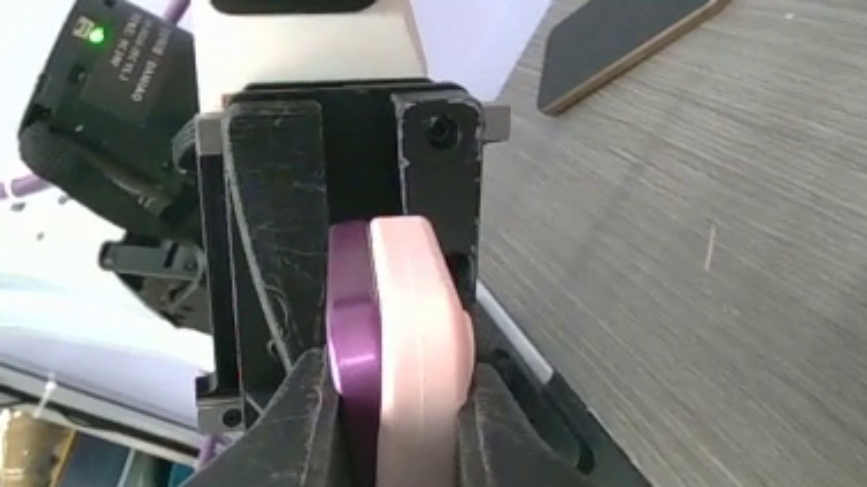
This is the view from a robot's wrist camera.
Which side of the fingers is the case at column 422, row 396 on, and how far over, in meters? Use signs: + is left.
-0.003
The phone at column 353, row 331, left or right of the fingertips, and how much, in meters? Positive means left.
+0.006
